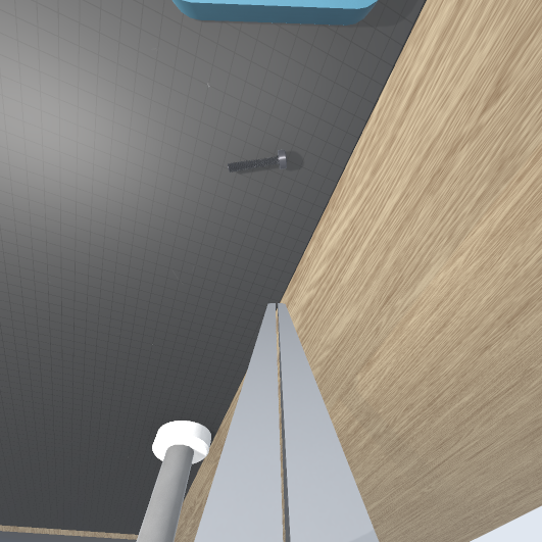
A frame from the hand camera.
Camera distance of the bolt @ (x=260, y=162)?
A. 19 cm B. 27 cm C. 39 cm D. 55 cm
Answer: A. 19 cm
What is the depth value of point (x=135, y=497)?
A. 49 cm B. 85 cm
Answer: A. 49 cm
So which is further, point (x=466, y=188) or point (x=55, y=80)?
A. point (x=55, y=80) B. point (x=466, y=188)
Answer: B. point (x=466, y=188)
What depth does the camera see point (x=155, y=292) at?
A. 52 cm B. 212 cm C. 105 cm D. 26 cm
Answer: D. 26 cm
